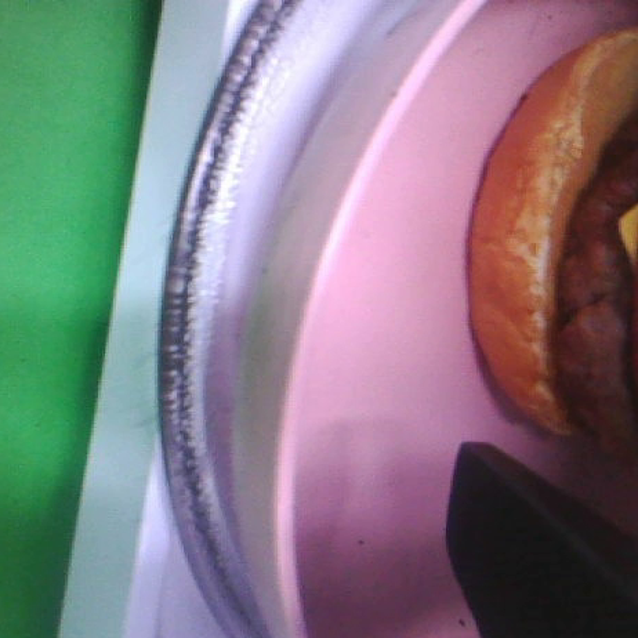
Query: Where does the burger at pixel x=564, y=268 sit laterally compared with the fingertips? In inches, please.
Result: Maybe 3.0 inches to the right.
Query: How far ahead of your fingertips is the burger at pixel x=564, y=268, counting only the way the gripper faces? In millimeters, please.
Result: 41 millimeters or so.
